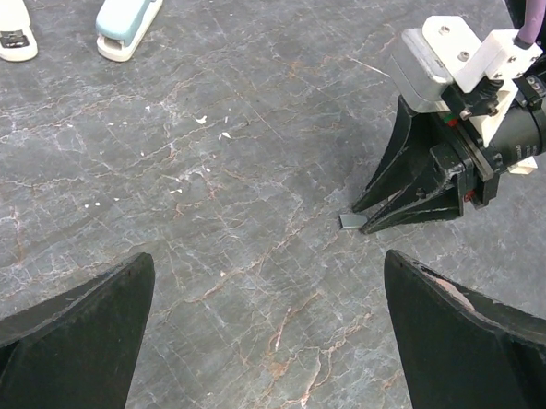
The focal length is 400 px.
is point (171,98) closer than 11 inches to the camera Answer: no
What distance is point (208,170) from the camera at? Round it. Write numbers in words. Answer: thirteen inches
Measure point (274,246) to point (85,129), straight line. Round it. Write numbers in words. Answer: seven inches
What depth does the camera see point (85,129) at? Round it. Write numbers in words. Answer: twelve inches
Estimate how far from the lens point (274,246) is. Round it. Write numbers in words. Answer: thirteen inches
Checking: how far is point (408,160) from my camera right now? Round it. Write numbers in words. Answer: twelve inches
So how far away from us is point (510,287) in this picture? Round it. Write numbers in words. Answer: fifteen inches
